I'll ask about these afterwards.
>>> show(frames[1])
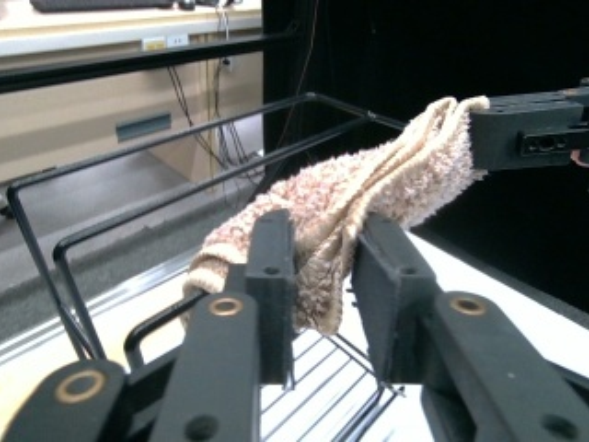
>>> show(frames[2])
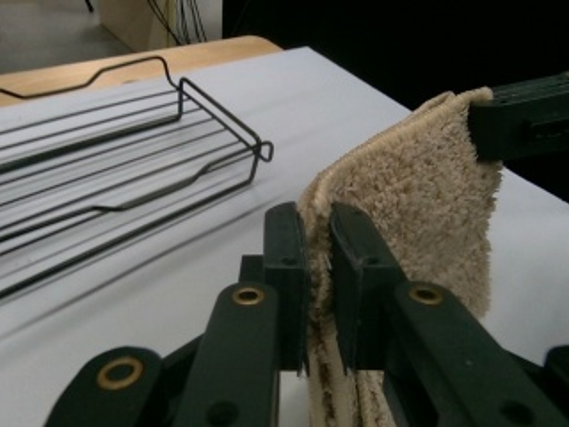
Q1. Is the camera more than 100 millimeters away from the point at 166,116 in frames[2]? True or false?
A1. true

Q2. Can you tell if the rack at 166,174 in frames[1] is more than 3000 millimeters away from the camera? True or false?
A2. false

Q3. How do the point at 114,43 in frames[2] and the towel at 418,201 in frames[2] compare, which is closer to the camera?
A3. It's the towel at 418,201 in frames[2].

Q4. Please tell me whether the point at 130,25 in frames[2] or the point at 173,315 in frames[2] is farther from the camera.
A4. The point at 130,25 in frames[2] lies farther out.

